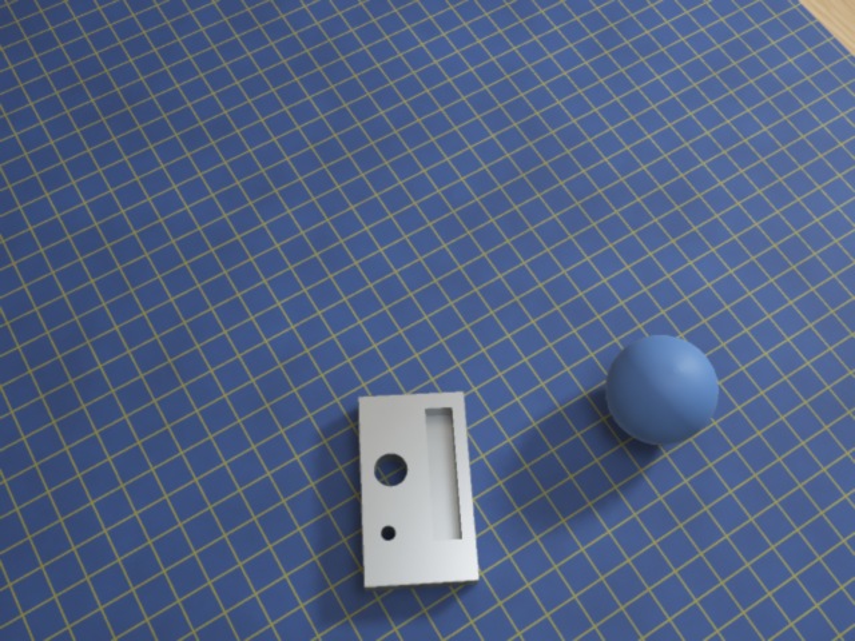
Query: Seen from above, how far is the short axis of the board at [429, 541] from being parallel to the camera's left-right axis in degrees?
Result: ~7 degrees.
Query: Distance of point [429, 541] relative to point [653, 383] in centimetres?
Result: ~13 cm.
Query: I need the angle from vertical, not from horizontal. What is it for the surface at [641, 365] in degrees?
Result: ~55 degrees.
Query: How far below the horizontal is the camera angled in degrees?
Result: ~66 degrees.
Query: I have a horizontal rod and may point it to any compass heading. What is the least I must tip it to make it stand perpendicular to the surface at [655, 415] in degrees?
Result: ~38 degrees.
